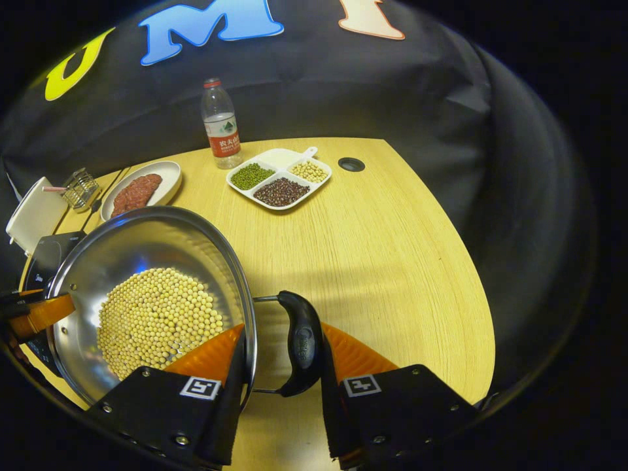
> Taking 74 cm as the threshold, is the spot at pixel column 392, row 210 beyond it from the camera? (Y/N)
N
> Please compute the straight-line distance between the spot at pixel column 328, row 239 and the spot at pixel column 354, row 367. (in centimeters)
About 21.1 cm, straight-line.
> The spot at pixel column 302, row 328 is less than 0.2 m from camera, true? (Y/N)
Y
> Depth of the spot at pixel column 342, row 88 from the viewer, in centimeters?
About 37.5 cm.
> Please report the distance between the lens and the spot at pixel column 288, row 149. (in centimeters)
Approximately 44.8 cm.
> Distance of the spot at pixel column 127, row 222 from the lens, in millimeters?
Roughly 165 mm.
